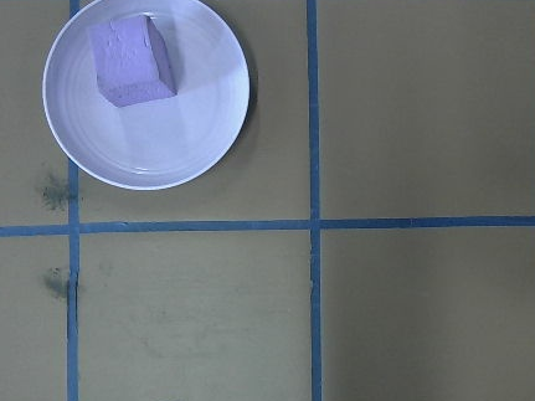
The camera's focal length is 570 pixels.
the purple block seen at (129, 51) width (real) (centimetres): 6.8
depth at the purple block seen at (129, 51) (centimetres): 52.0
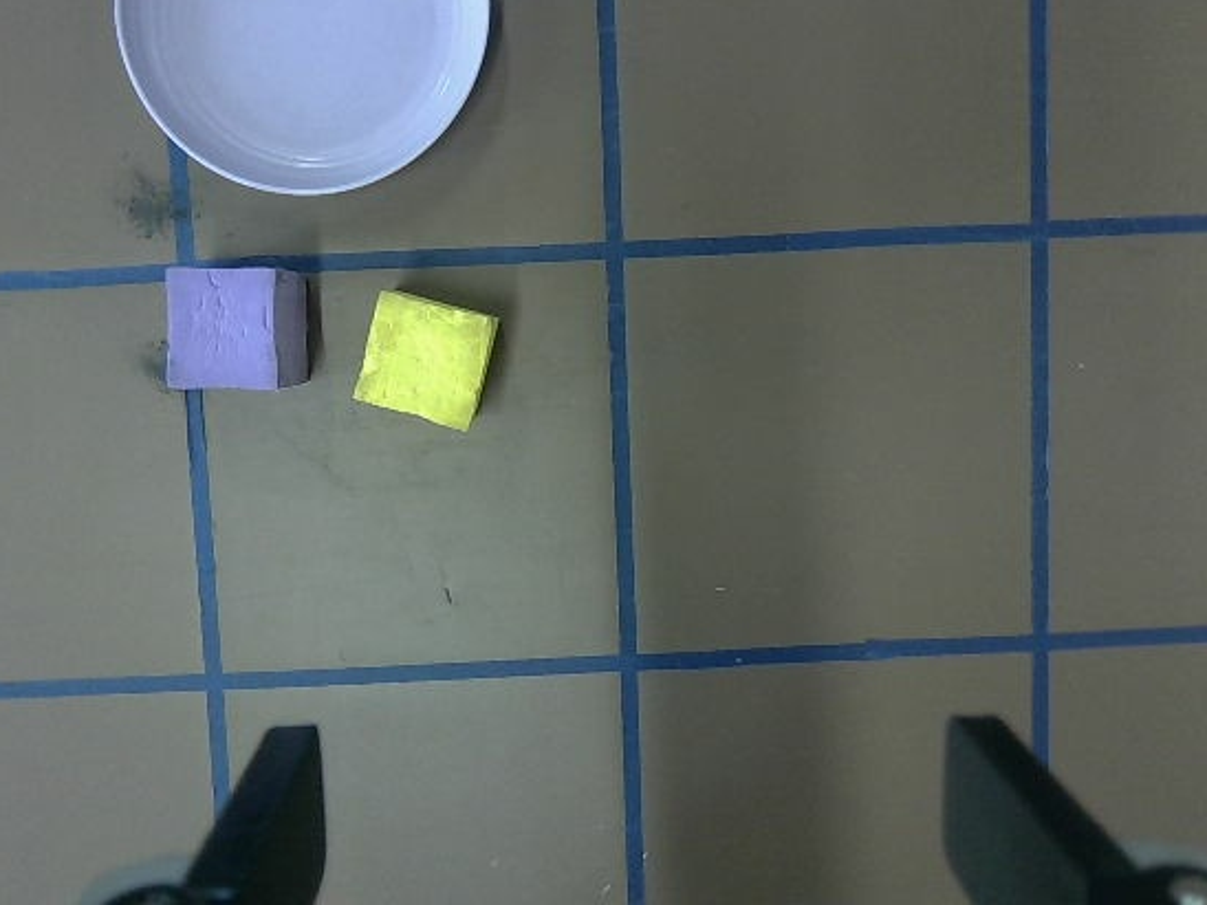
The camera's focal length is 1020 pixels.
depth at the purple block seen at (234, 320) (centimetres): 51.7
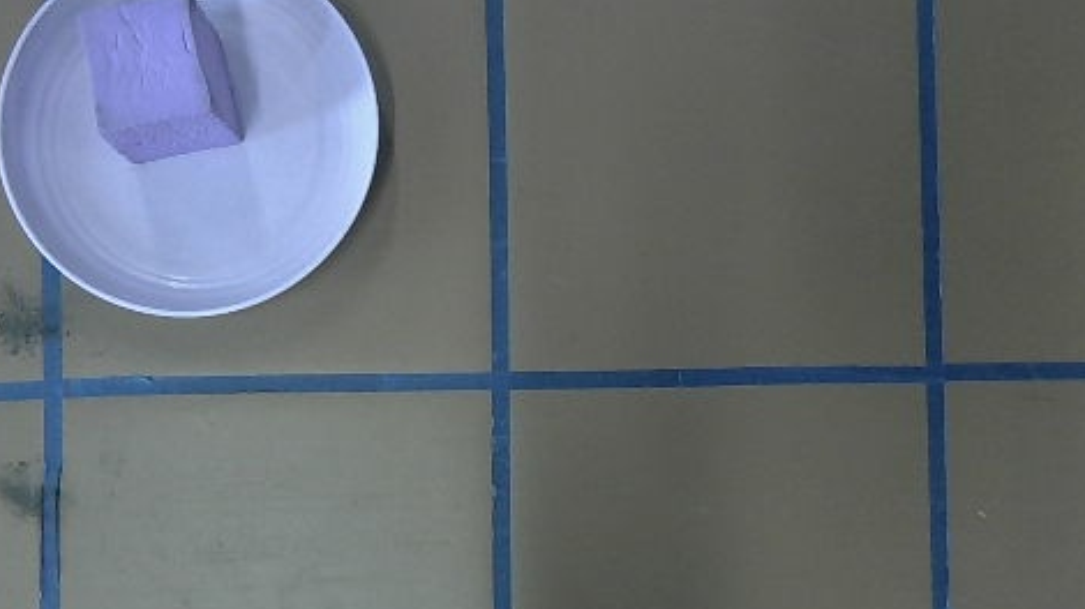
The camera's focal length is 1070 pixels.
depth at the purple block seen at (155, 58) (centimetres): 52.1
